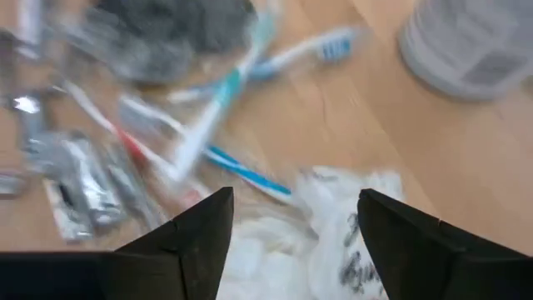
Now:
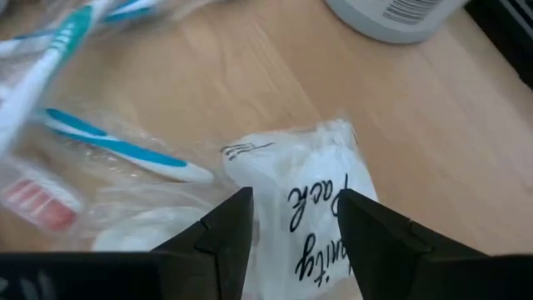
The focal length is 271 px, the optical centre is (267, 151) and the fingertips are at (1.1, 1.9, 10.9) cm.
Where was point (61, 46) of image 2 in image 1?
[220, 98]
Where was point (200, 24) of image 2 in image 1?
[307, 82]
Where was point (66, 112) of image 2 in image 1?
[216, 146]
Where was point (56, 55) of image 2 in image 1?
[218, 105]
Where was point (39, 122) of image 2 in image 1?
[204, 153]
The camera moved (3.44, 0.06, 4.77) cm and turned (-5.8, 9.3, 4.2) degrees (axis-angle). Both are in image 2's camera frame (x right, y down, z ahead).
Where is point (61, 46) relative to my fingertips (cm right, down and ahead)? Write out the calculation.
Same point in image 1: (220, 98)
Lens distortion: small
Corrected for the turn = (220, 98) rotated by (5.8, -9.3, -4.2) degrees = (166, 71)
Shift in x = 166 - 61 = 105 px
Pixels from centre = 166 - 267 = -101 px
Depth = (focal length × move right - pixels from centre × move ahead) / shift = (271 × 3.44 - (-101) × 4.77) / 105 = (932.24 - (-481.77)) / 105 = 1414.01 / 105 = 13.5 cm
Right of the camera ≈ -10.5 cm
Down from the camera ≈ -5.3 cm
From the fingertips = (right, down, depth) - fingertips = (-10.5, -5.3, 13.5) - (1.1, 1.9, 10.9) = (-11.6, -7.2, 2.6) cm
Is that point where the fingertips would close? no
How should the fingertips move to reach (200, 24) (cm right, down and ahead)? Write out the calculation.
Same point in image 1: (307, 82)
Lens distortion: small
Corrected for the turn = (307, 82) rotated by (5.8, -9.3, -4.2) degrees = (257, 51)
Shift in x = 257 - 200 = 57 px
Pixels from centre = 257 - 267 = -10 px
Depth = (focal length × move right - pixels from centre × move ahead) / shift = (271 × 3.44 - (-10) × 4.77) / 57 = (932.24 - (-47.7)) / 57 = 979.94 / 57 = 17.2 cm
Right of the camera = (x - centre x) × depth / focal length = (200 - 267) × 17.2 / 271 = -4.3 cm
Down from the camera = (y - centre y) × depth / focal length = (24 - 151) × 17.2 / 271 = -8.1 cm
From the fingertips = (right, down, depth) - fingertips = (-4.3, -8.1, 17.2) - (1.1, 1.9, 10.9) = (-5.4, -10.0, 6.3) cm
Is that point where the fingertips would close? no
